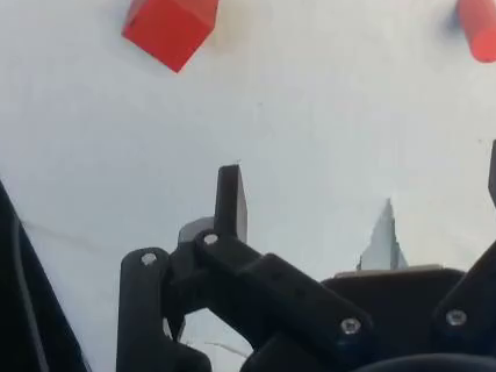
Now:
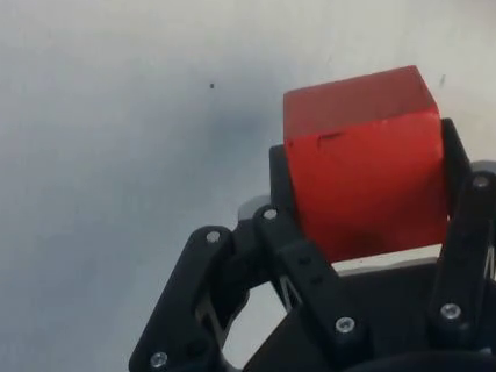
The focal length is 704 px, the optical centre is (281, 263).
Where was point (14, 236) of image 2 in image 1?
[47, 56]
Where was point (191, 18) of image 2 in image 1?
out of view
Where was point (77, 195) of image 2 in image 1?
[73, 21]
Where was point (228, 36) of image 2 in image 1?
out of view
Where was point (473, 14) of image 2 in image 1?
out of view
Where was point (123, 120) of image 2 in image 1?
out of view
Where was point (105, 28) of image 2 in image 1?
out of view
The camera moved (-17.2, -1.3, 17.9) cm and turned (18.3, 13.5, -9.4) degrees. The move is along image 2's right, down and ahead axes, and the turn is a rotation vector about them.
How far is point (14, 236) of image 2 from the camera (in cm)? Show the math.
Match in image 1: (47, 56)
Lens distortion: small
Corrected for the turn = (47, 56) rotated by (-18.3, -13.5, 9.4) degrees = (-116, 226)
Parallax in x = -116 - 14 = -130 px
Pixels from centre = -116 - 281 = -397 px
Depth = (focal length · move right - pixels from centre · move ahead) / parallax = (704 · (-17.2) - (-397) · 17.9) / (-130) = (-12108.8 - (-7106.3)) / (-130) = -5002.5 / (-130) = 38.5 cm
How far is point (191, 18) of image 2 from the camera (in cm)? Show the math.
Match in image 1: out of view, so can't triangulate
Depth ≈ 33.3 cm
